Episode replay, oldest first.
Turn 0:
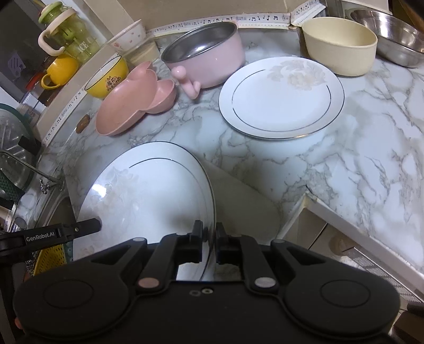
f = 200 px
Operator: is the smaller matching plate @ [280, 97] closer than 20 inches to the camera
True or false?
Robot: true
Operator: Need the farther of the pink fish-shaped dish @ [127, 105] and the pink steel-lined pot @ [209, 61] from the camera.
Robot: pink fish-shaped dish
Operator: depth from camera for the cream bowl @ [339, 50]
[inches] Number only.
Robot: 6.0
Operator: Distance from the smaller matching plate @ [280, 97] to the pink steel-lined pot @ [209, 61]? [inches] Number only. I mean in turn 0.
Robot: 4.0
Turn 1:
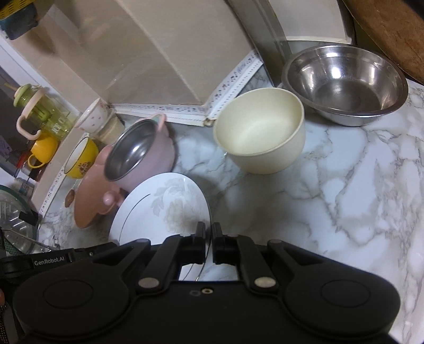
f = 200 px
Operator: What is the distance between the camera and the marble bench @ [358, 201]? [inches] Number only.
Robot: 6.4
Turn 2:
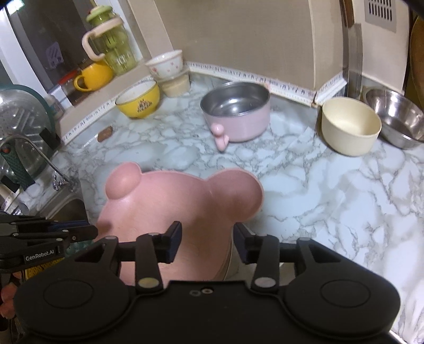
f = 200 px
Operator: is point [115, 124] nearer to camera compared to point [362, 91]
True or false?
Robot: false
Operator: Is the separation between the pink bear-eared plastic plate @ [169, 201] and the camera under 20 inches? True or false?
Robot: true
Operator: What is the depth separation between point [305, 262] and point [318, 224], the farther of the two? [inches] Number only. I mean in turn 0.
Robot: 3.1
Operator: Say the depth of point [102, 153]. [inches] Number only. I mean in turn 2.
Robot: 18.3
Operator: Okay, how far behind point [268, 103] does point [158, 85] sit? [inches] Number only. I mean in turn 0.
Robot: 3.4
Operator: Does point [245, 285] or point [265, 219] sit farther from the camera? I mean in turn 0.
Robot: point [265, 219]
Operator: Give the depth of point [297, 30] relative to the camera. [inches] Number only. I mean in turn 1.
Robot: 10.0
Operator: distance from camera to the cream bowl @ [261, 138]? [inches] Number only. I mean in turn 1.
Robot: 10.6
